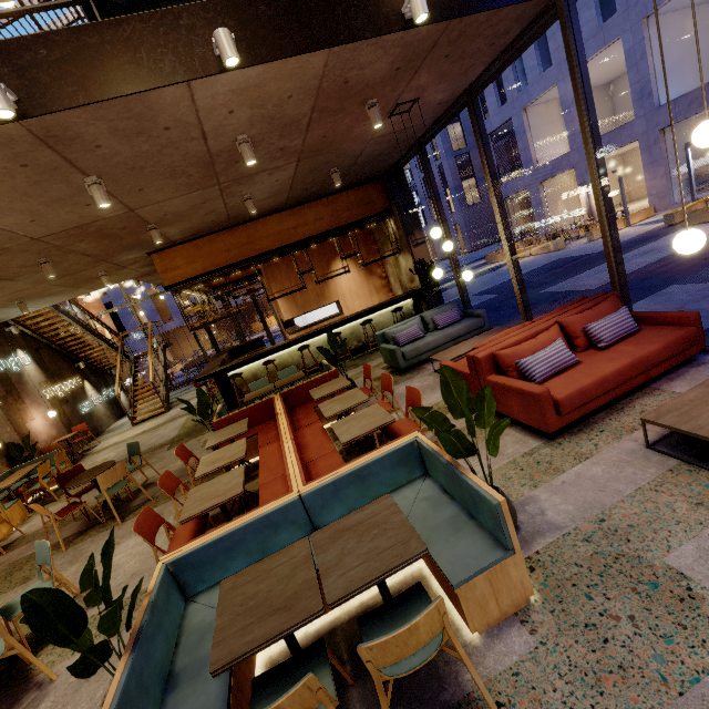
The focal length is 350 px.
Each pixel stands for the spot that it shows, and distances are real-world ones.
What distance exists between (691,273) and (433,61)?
26.3 feet

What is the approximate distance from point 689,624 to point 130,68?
581 cm

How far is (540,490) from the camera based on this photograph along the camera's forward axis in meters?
3.21

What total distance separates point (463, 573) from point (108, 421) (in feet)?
53.9

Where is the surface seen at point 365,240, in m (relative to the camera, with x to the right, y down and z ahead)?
(0.37, -4.02, 12.54)

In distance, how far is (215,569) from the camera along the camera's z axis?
2.88 m

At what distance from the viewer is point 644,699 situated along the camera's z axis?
1.72 metres

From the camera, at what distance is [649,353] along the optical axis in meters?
3.90

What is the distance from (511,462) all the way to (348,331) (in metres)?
7.59

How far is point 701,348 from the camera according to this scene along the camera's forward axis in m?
4.17

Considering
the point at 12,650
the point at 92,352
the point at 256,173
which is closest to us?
the point at 12,650

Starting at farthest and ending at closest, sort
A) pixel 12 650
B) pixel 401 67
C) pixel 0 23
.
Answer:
1. pixel 0 23
2. pixel 401 67
3. pixel 12 650

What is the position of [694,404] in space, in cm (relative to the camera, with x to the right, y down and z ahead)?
(294, 44, 306)

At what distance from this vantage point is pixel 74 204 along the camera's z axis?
5008 mm

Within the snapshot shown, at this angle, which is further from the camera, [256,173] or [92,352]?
[92,352]

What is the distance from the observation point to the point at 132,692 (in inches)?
75.6

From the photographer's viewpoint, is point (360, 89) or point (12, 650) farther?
point (360, 89)

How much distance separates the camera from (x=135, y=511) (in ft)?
19.2

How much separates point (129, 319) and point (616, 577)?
3695cm

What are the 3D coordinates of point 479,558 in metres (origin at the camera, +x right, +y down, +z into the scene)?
(0.79, 1.30, 2.25)

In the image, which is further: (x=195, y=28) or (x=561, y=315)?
(x=561, y=315)

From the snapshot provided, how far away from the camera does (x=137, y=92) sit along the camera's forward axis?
3.31 meters

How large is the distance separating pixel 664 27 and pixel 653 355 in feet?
78.2
